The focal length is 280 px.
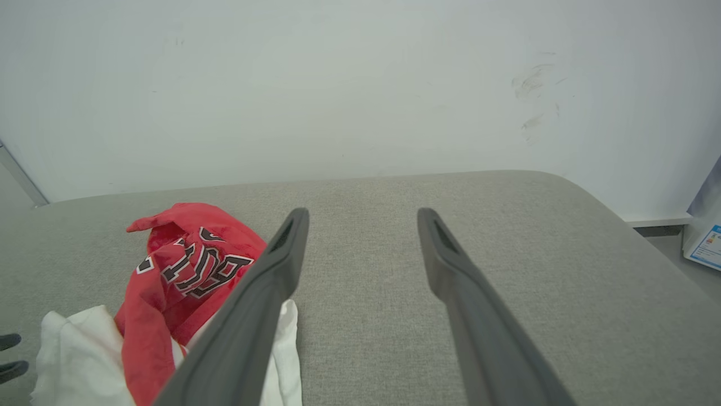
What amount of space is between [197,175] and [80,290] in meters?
0.473

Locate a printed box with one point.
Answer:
(703, 243)

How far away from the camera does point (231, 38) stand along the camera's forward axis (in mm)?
565

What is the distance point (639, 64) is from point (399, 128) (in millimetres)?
518

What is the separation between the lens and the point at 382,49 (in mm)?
563

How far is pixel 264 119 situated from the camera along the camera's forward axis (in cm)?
64.9

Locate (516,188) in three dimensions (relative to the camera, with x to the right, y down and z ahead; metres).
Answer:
(0.253, -0.018, 0.437)

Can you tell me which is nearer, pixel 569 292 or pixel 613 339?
pixel 613 339

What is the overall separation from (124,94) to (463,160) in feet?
2.724

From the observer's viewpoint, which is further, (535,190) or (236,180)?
(236,180)

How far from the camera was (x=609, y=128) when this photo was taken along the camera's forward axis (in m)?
0.616

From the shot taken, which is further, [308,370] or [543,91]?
[543,91]

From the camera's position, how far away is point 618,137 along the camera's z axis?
0.626 meters

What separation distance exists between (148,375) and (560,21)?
0.788 metres

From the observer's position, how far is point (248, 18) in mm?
545

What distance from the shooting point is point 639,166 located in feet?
2.168

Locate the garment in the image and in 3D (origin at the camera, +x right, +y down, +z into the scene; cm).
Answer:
[186,265], at (-15.8, 6.1, 24.9)

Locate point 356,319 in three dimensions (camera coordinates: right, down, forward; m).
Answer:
(-0.002, 0.112, 0.256)

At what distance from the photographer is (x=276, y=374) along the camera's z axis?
217 millimetres
